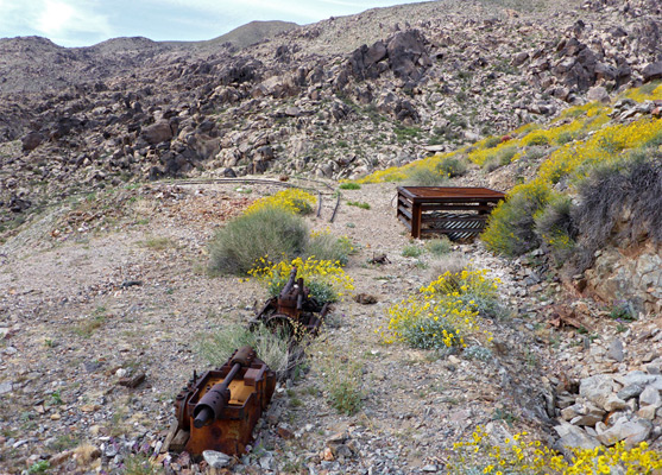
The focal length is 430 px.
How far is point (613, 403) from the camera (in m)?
4.012
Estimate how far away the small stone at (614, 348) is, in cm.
500.8
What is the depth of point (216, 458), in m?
3.084
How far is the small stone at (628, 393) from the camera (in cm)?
402.7
